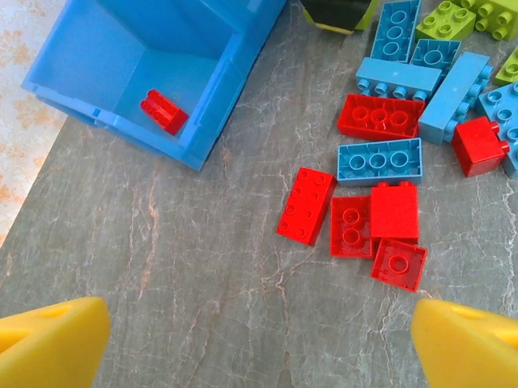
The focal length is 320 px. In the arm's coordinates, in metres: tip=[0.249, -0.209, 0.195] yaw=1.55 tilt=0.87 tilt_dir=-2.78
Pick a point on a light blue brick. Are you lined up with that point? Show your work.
Light blue brick: pixel (394, 161)
Going straight down, the gripper lands at: (359, 307)
Error right in the picture: about 0.043 m
Error up in the picture: about 0.111 m
Picture right, in the arm's axes = (cos(yaw), sin(yaw)) = (cos(1.55), sin(1.55)) = (0.021, 1.000)
Picture up, in the arm's axes = (-sin(yaw), cos(yaw)) = (-1.000, 0.021)
Move = error right * picture right + error up * picture up = 0.043 * (0.021, 1.000) + 0.111 * (-1.000, 0.021) = (-0.110, 0.045) m
New position = tip + move = (0.249, -0.209) + (-0.110, 0.045) = (0.139, -0.164) m
Distance to move = sqrt((-0.110)^2 + 0.045^2) = 0.119 m
Lined up (within 0.02 m)? 0.119 >= 0.02, so no
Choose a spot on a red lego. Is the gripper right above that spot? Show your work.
Red lego: pixel (303, 217)
Going straight down, the gripper lands at: (359, 307)
Error right in the picture: about -0.035 m
Error up in the picture: about 0.072 m
Picture right, in the arm's axes = (cos(yaw), sin(yaw)) = (cos(1.55), sin(1.55)) = (0.021, 1.000)
Picture up, in the arm's axes = (-sin(yaw), cos(yaw)) = (-1.000, 0.021)
Move = error right * picture right + error up * picture up = -0.035 * (0.021, 1.000) + 0.072 * (-1.000, 0.021) = (-0.073, -0.033) m
New position = tip + move = (0.249, -0.209) + (-0.073, -0.033) = (0.176, -0.242) m
Distance to move = sqrt((-0.073)^2 + (-0.033)^2) = 0.080 m
Lined up (within 0.02 m)? 0.080 >= 0.02, so no
